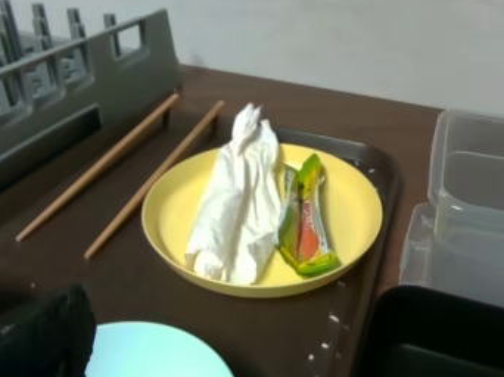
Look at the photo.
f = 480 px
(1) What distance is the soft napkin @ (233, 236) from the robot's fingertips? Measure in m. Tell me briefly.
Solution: 0.255m in a straight line.
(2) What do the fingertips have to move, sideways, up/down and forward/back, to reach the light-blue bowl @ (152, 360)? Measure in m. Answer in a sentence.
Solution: Move 0.086m to the left, 0.123m down and 0.101m forward.
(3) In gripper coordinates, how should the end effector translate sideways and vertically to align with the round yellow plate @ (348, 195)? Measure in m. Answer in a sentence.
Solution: To line the gripper up with the round yellow plate @ (348, 195) in its own frame, it should move 0.020m to the right and 0.130m down.
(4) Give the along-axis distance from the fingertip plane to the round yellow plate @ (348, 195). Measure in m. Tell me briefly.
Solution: 0.280m ahead.
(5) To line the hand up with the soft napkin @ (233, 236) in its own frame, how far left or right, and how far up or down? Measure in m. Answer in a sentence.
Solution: Aligning the claw with the soft napkin @ (233, 236) in the tool frame takes 0.065m to the left and 0.125m down.
